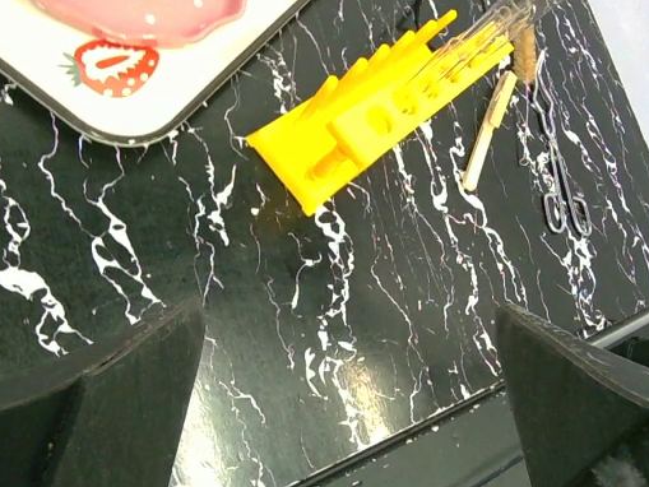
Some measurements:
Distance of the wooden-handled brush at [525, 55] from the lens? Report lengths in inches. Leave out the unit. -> 23.0
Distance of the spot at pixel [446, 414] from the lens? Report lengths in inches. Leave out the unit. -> 16.5
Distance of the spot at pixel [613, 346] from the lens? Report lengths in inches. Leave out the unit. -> 21.1
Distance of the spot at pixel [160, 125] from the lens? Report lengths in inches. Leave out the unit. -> 13.9
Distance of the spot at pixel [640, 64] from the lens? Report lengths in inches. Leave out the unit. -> 28.9
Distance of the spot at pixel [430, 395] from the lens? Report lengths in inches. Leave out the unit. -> 16.2
